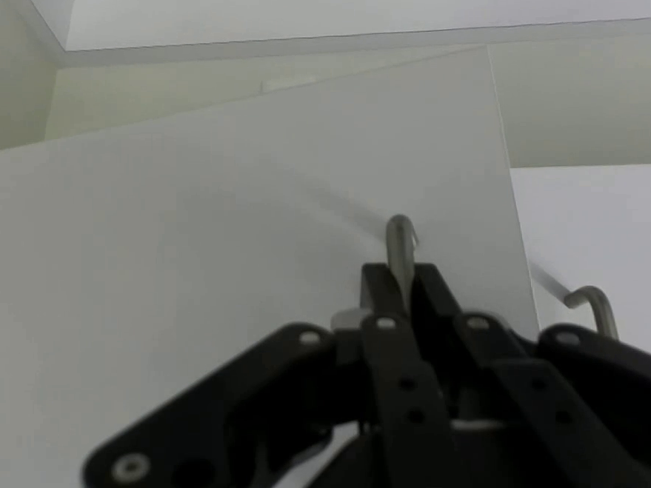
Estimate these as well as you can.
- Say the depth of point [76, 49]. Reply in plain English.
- In this image, the depth of point [76, 49] is roughly 73.9 cm.
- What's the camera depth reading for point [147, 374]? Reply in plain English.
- Measured from the camera, point [147, 374] is 19.2 cm away.
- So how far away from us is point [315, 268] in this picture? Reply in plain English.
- The distance between the camera and point [315, 268] comes out to 18.6 cm.
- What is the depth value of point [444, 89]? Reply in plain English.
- The photo places point [444, 89] at a depth of 19.2 cm.
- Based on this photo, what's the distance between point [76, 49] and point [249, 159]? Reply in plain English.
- Straight-line distance, point [76, 49] to point [249, 159]: 67.0 cm.
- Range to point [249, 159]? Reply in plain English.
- The photo places point [249, 159] at a depth of 19.9 cm.
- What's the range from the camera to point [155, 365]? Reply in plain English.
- Point [155, 365] is at a depth of 19.2 cm.
